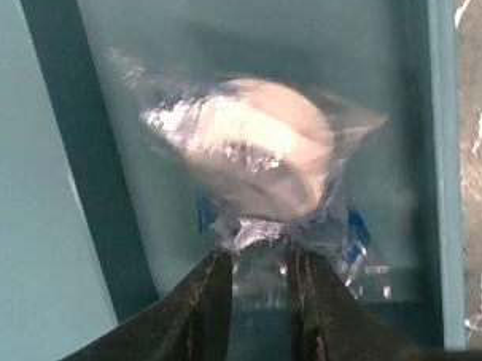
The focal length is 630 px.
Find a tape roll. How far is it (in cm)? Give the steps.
Location: (261, 145)
Endpoints: (194, 132), (330, 166)
Size in the image = sqrt((330 - 194)^2 + (166 - 132)^2) = 140 px
Physical size: about 2.9 cm
Distance from the camera = focal length * physical size / size in the image = 630 * 2.9 / 140 = 13.1 cm
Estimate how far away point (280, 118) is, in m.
0.125
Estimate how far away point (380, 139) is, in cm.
14.6
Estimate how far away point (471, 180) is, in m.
0.150
